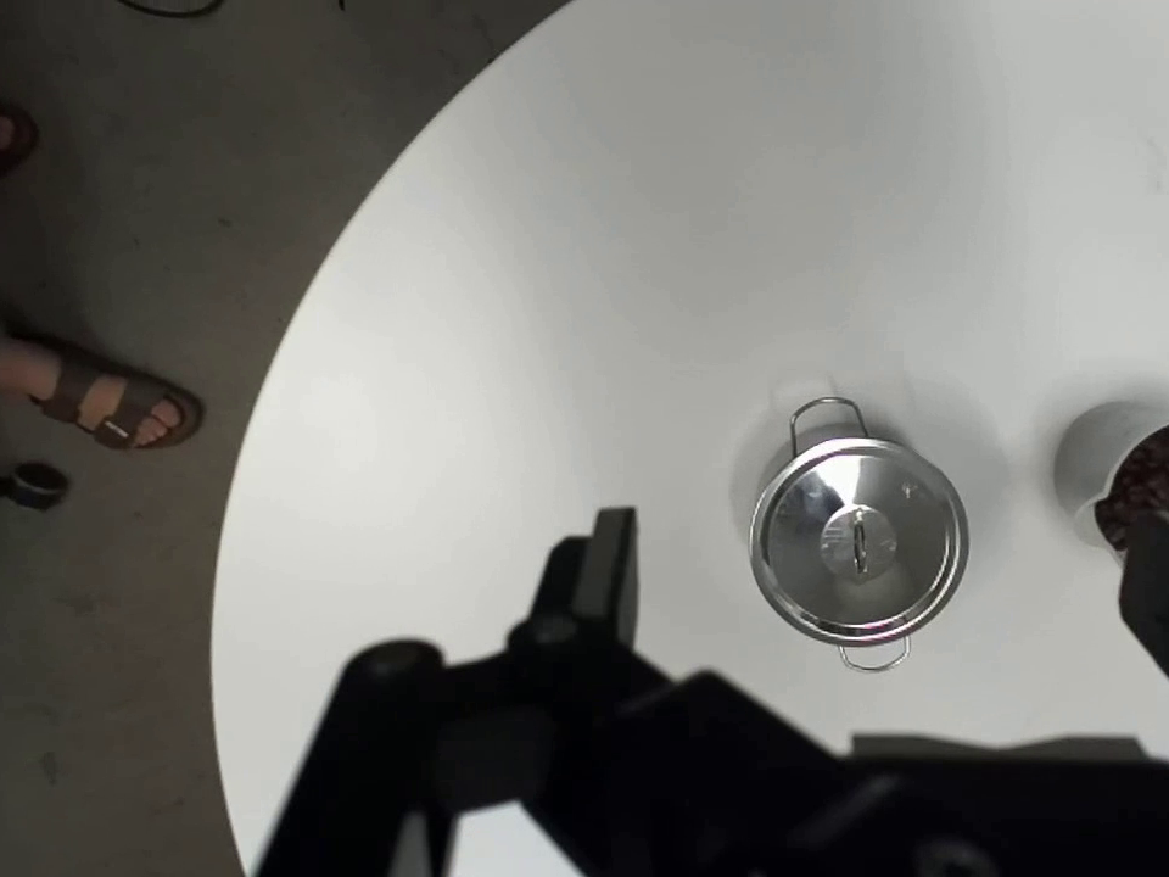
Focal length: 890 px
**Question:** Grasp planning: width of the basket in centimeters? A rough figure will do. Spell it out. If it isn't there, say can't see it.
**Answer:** can't see it

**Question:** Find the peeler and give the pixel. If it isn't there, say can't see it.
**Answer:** can't see it

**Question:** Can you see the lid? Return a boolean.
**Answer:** true

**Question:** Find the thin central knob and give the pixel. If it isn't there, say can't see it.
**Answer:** x=859, y=541

